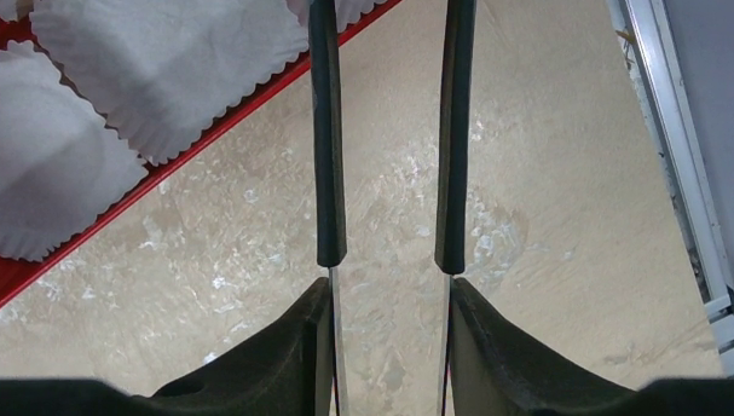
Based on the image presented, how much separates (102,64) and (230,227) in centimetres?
8.3

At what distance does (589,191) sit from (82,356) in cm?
26.6

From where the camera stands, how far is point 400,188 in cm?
24.2

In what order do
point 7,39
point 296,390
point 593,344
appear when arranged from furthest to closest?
point 593,344 → point 7,39 → point 296,390

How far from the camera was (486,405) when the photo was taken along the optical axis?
0.08 meters

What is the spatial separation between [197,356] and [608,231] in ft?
0.72

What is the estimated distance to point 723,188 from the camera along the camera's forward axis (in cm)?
28.2

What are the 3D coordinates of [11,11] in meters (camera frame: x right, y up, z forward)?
(-0.120, 0.066, 0.186)

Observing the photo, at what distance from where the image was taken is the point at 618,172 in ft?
0.80

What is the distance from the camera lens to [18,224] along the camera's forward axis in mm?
230

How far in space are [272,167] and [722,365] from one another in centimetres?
29.3

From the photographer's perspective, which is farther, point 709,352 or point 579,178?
point 709,352

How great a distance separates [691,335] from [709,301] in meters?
0.03

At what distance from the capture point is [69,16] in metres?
0.19

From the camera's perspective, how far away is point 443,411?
0.996ft

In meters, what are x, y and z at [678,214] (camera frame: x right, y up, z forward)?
(0.169, -0.003, 0.274)

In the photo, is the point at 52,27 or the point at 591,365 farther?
the point at 591,365

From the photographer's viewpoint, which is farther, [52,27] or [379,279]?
[379,279]

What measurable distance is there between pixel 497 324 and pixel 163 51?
0.17 meters

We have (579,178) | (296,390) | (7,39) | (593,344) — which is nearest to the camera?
(296,390)

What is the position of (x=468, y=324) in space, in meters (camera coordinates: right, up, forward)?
(0.020, -0.023, 0.102)

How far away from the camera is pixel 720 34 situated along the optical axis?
22.2 cm

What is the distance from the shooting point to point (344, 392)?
289 mm
